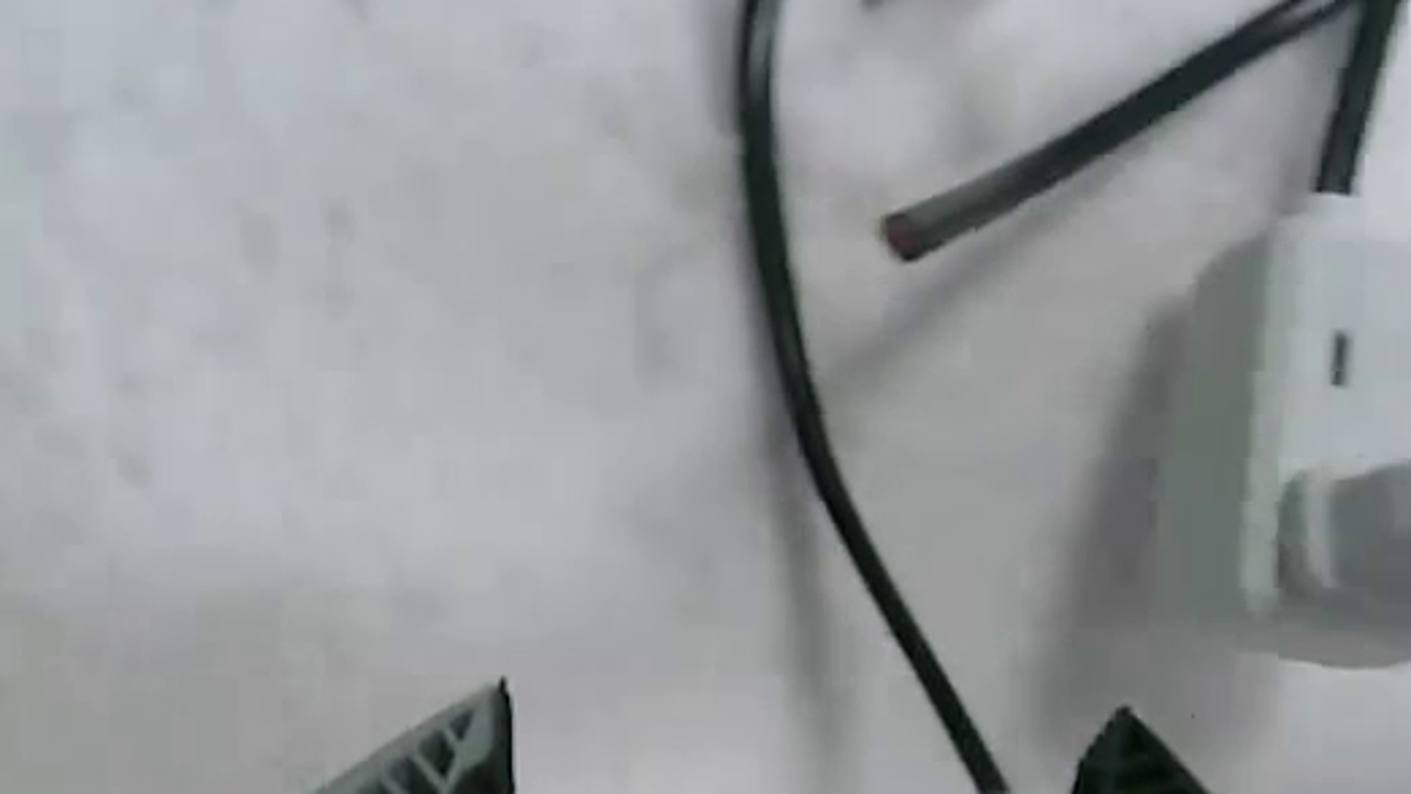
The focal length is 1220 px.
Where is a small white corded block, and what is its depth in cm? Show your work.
Position in the image: (1304, 486)
Edges: (1304, 207), (1304, 657)
Size in pixels = 657 - 207 = 450 px
Real size ≈ 5.1 cm
Distance = focal length * real size / size in pixels = 1220 * 5.1 / 450 = 13.8 cm
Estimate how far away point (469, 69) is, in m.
0.170
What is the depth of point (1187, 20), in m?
0.160
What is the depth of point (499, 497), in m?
0.172
